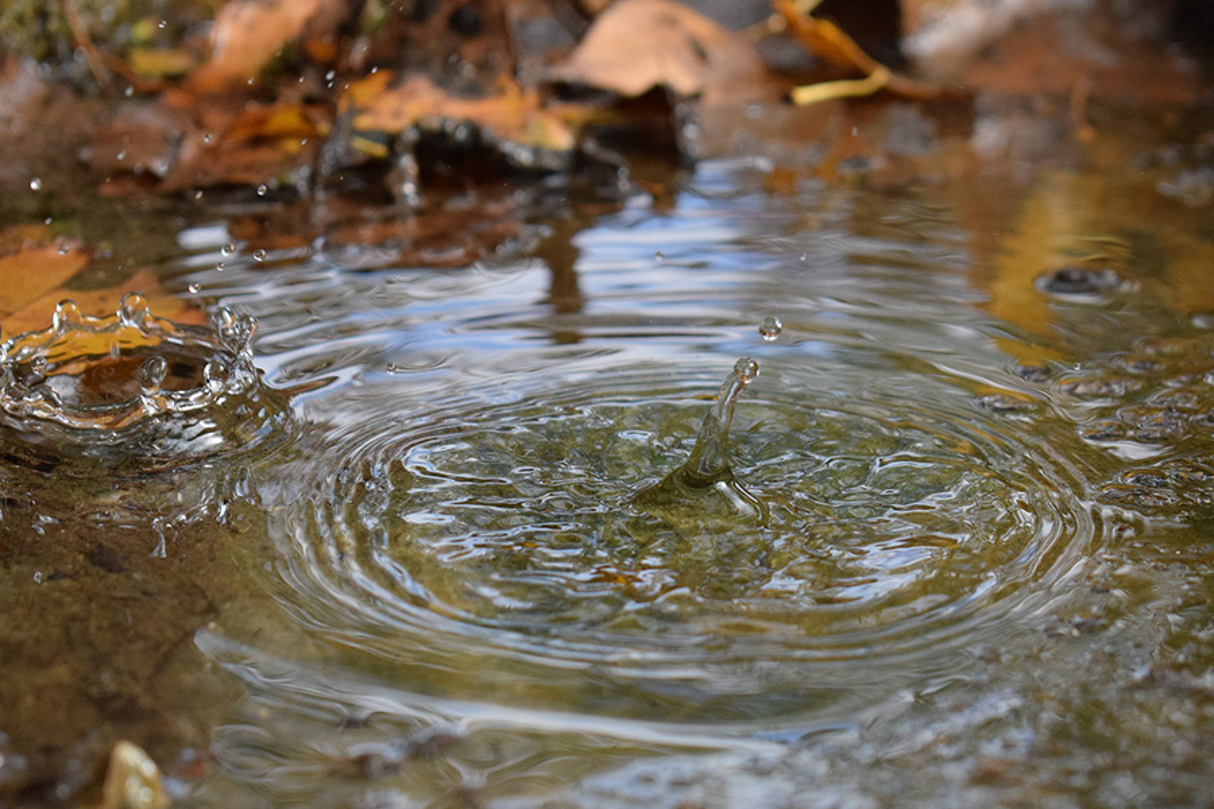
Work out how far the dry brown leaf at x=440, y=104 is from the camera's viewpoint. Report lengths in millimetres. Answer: 564 mm.
